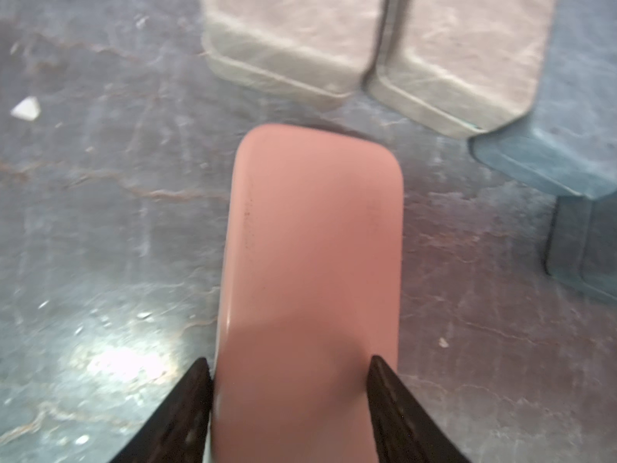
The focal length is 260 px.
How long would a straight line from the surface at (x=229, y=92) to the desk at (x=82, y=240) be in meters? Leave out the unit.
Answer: 0.089
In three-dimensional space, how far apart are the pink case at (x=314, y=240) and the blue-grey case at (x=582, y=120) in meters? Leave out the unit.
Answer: 0.136
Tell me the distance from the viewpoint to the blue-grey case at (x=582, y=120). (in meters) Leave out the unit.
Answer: 0.128
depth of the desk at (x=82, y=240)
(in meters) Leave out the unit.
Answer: 0.102
